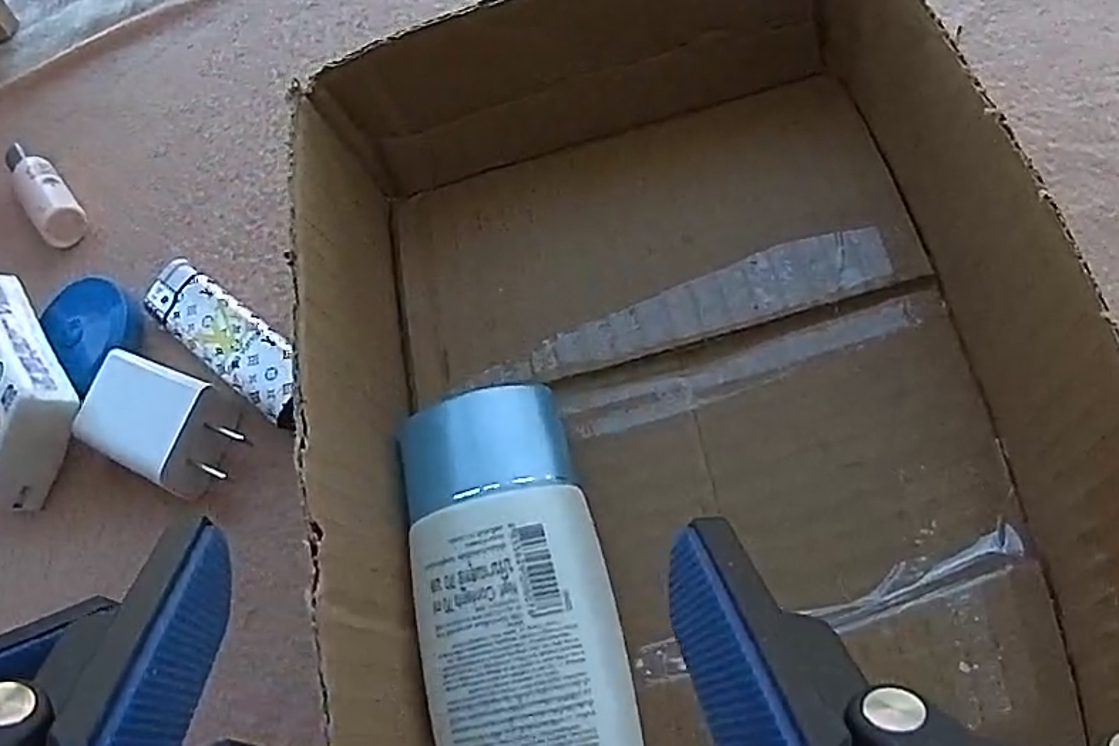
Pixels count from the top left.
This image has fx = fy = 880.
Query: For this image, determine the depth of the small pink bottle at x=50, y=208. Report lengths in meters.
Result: 0.330 meters
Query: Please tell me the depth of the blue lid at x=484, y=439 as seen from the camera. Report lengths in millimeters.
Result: 211 millimeters
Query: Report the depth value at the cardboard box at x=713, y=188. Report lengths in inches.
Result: 9.8 inches
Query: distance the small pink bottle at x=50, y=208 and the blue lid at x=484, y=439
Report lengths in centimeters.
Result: 21.9 centimeters
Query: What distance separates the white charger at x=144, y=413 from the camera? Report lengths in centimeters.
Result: 26.1 centimeters
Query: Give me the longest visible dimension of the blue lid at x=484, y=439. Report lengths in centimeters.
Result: 4.1 centimeters
